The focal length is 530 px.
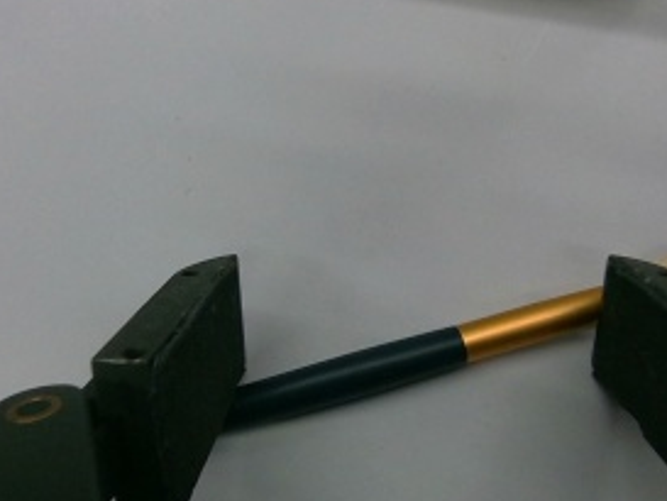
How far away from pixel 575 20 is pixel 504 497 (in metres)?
0.125

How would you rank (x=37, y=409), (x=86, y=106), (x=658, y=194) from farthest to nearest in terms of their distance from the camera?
(x=86, y=106), (x=658, y=194), (x=37, y=409)

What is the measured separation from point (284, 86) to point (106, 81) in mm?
47

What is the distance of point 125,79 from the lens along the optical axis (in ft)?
0.469

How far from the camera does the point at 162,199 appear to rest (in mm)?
123

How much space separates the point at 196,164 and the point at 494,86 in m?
0.076

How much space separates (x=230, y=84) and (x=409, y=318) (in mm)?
78

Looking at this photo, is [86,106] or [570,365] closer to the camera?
[570,365]

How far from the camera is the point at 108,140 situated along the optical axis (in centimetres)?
13.3

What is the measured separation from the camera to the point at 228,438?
9.6cm

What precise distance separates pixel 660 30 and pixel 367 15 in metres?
0.080

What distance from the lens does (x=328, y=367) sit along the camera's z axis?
9.7 centimetres

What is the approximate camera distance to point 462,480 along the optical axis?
3.48 inches

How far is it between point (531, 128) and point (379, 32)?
0.165ft

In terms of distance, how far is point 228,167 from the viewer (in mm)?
126

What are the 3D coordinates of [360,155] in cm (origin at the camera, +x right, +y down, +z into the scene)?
(0.6, -2.2, 12.5)

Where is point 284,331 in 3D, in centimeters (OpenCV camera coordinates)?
(-0.9, 1.6, 10.5)

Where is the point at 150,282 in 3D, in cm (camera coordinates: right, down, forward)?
(-3.8, 0.7, 11.2)

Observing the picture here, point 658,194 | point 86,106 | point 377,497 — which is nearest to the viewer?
point 377,497

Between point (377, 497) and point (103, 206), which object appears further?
point (103, 206)

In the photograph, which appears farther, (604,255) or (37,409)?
(604,255)

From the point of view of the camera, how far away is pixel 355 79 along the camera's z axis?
137mm

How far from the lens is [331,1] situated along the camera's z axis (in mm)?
153
